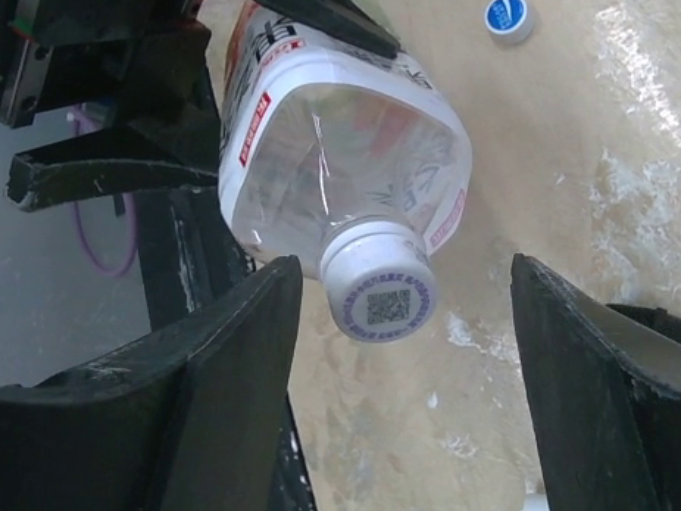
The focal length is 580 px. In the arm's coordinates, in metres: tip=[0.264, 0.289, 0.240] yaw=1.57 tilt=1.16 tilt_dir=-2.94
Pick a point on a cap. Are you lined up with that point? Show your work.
Cap: pixel (375, 274)
Spot straight below the gripper: (403, 268)
Error right in the image ~ -0.006 m
Error up in the image ~ -0.002 m
Image right, in the arm's axes = (cos(yaw), sin(yaw)) = (cos(1.57), sin(1.57)) = (0.001, 1.000)
Image up, in the arm's axes = (-sin(yaw), cos(yaw)) = (-1.000, 0.001)
Move = error right * image right + error up * image up = -0.006 * (0.001, 1.000) + (-0.002) * (-1.000, 0.001) = (0.002, -0.006) m
Goal = tip + move = (0.264, 0.289) + (0.002, -0.006) = (0.266, 0.283) m
Distance to move = sqrt(0.002**2 + (-0.006)**2) = 0.006 m
Lined up (within 0.02 m)? 0.006 < 0.02, so yes
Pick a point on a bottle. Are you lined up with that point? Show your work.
Bottle: pixel (346, 156)
Spot straight below the gripper: (403, 268)
Error right in the image ~ -0.023 m
Error up in the image ~ 0.035 m
Image right, in the arm's axes = (cos(yaw), sin(yaw)) = (cos(1.57), sin(1.57)) = (0.001, 1.000)
Image up, in the arm's axes = (-sin(yaw), cos(yaw)) = (-1.000, 0.001)
Move = error right * image right + error up * image up = -0.023 * (0.001, 1.000) + 0.035 * (-1.000, 0.001) = (-0.035, -0.023) m
Goal = tip + move = (0.264, 0.289) + (-0.035, -0.023) = (0.229, 0.266) m
Distance to move = sqrt((-0.035)**2 + (-0.023)**2) = 0.042 m
Lined up (within 0.02 m)? 0.042 >= 0.02, so no
